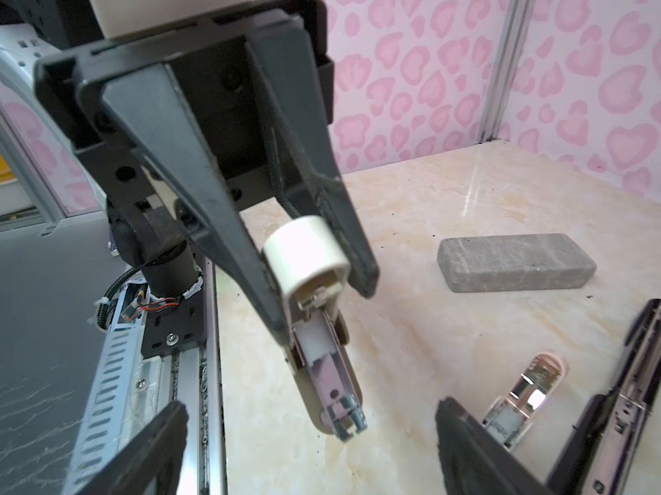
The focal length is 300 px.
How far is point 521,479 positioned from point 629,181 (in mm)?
734

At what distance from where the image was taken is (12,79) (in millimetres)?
281

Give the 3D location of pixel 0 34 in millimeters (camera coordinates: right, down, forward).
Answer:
(-321, -194, 265)

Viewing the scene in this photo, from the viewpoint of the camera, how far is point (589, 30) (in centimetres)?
58.7

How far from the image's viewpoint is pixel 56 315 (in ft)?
1.22

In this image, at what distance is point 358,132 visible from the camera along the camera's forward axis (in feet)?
2.36

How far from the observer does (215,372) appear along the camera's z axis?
31.0 cm

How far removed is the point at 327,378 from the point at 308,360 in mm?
10

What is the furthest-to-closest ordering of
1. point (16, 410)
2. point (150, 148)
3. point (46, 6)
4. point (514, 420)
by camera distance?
point (16, 410) > point (514, 420) > point (46, 6) > point (150, 148)

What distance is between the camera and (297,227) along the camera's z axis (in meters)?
0.08

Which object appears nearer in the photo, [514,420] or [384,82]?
[514,420]

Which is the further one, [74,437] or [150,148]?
[74,437]

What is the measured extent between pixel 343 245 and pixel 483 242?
1.235 feet

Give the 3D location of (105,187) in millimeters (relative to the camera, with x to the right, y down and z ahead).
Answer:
(-84, -21, 105)

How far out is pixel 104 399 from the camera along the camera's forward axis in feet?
0.94

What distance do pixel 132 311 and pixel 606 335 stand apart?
544 mm

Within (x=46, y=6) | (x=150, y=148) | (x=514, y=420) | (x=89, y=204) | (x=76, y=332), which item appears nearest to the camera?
(x=150, y=148)

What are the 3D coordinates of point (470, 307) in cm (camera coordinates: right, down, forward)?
(16.4, 6.7, 36.8)

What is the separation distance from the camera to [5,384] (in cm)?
30.0

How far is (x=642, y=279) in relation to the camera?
1.297 feet

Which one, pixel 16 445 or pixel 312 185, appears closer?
pixel 312 185

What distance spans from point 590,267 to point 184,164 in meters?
0.44

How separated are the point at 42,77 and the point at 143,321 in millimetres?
344
